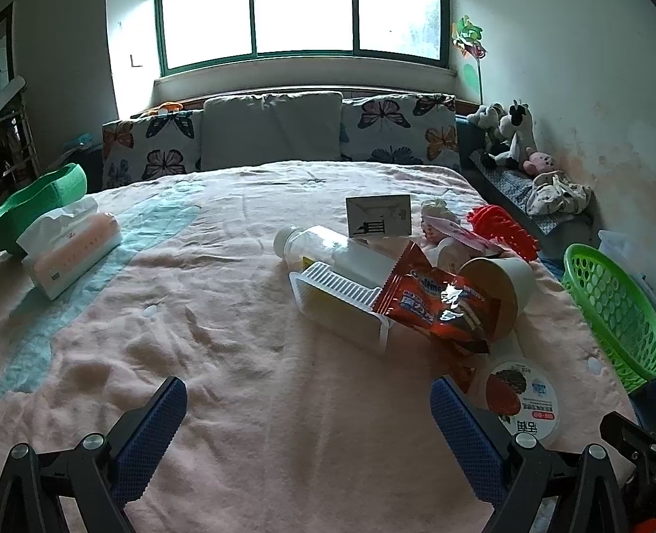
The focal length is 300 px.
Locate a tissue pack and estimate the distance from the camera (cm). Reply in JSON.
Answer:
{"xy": [72, 250], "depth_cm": 30.4}

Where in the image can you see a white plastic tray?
(336, 304)

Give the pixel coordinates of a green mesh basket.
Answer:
[615, 314]

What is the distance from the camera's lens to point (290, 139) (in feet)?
3.70

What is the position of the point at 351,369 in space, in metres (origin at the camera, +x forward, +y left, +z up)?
(0.227, -0.019, -0.080)

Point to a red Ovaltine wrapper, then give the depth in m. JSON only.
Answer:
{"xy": [439, 299], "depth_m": 0.226}

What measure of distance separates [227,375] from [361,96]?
1.64 meters

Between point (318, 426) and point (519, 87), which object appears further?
point (519, 87)

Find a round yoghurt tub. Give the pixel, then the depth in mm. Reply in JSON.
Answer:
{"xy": [522, 402], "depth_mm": 178}

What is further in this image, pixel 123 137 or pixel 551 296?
pixel 123 137

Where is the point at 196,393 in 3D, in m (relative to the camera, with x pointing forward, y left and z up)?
(0.201, 0.100, -0.096)

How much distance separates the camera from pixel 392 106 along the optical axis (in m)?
1.13

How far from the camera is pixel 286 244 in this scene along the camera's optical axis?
31.1 centimetres

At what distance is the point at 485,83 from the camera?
1338 millimetres

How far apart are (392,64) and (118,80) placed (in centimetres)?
166.3

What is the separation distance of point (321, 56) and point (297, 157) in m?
1.04

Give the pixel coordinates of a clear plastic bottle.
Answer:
(326, 250)

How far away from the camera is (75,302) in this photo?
0.28 meters

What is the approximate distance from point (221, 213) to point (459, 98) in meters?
1.98

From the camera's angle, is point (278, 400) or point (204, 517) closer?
point (204, 517)

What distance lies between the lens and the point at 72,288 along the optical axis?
300mm

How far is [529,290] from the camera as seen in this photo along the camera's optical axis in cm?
24.6

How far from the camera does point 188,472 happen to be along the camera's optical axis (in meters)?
0.15
